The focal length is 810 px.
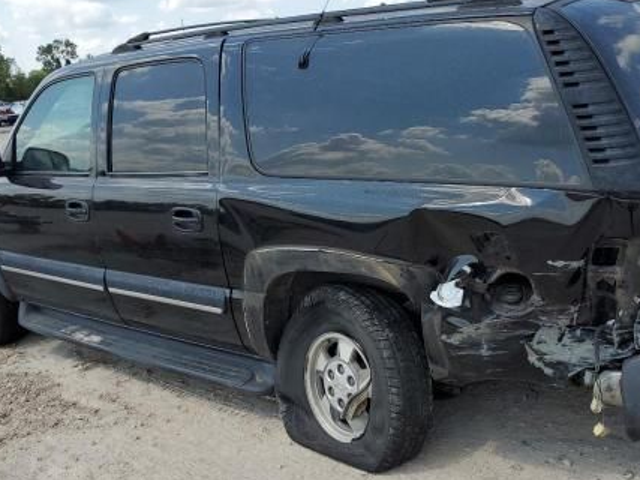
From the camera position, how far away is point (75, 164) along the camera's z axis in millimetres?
4741

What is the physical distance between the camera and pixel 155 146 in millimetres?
4212

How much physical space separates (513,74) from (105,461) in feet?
8.60

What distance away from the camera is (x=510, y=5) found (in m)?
3.00

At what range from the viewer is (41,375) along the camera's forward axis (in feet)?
17.3

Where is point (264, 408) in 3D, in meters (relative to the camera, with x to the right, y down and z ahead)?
(-0.29, 0.89, 4.33)

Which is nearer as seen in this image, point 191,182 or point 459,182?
point 459,182

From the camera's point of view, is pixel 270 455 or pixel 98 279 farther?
pixel 98 279

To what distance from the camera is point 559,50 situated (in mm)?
2798

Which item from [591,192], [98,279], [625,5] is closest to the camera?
[591,192]

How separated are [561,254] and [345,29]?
1413 millimetres

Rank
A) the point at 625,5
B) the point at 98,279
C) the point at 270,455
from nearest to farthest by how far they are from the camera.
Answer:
the point at 625,5 → the point at 270,455 → the point at 98,279

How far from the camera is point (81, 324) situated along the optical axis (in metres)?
5.05

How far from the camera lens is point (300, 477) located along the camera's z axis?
3.57m

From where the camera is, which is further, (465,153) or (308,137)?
(308,137)

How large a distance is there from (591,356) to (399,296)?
853 millimetres

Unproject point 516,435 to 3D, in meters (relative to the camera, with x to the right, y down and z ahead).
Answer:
(0.90, 0.90, 3.69)

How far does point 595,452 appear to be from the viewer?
344cm

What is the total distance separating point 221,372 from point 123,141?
53.1 inches

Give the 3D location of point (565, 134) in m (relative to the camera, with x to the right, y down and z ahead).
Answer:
(0.85, -0.36, 2.73)

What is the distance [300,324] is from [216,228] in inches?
24.4

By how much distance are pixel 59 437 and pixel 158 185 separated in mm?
1408

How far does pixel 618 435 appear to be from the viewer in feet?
11.7
